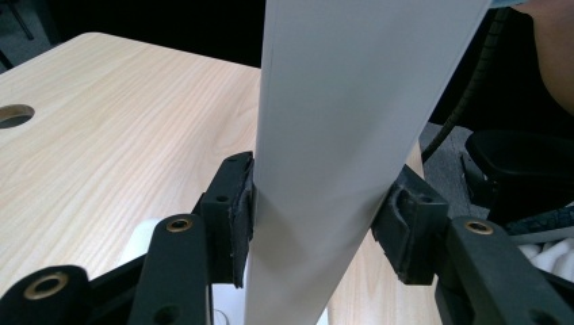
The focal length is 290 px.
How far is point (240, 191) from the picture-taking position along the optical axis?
0.268 ft

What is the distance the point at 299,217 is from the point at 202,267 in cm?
4.2

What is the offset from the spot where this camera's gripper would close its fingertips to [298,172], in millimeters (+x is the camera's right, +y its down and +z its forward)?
(-6, -5, -31)

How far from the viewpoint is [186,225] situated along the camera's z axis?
0.070 metres

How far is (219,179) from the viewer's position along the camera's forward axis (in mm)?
86

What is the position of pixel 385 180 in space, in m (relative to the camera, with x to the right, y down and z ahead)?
(0.028, 0.005, 0.084)

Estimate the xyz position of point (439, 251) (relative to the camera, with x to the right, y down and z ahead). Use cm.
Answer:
(3.9, 2.3, 7.6)

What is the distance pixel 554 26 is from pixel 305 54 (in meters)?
0.293

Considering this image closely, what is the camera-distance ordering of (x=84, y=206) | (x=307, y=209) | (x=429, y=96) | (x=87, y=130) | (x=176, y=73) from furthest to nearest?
1. (x=176, y=73)
2. (x=87, y=130)
3. (x=84, y=206)
4. (x=307, y=209)
5. (x=429, y=96)

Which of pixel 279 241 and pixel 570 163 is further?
pixel 570 163

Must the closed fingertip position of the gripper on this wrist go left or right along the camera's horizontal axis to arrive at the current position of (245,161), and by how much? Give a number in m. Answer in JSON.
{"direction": "left", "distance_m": 0.023}

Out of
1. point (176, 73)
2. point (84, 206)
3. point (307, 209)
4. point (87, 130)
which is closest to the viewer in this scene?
point (307, 209)

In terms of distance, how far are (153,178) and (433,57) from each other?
1.030 feet

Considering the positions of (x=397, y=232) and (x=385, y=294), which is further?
(x=385, y=294)

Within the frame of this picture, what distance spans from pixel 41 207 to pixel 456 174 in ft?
4.815

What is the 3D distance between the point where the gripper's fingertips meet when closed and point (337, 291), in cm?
18.2

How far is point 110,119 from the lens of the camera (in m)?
0.376

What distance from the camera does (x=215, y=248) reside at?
76mm

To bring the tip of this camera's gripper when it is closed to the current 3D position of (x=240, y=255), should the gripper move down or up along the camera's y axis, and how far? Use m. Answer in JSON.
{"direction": "down", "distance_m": 0.018}

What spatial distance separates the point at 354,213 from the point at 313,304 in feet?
0.246

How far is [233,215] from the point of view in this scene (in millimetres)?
75

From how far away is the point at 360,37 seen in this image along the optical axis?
6.1 centimetres

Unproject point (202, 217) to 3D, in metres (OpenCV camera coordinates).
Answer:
(-0.021, 0.014, 0.074)

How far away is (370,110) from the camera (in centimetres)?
7.1

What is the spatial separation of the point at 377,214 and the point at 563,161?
0.438 metres

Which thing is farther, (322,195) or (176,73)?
(176,73)

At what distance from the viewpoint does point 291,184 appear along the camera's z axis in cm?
8.6
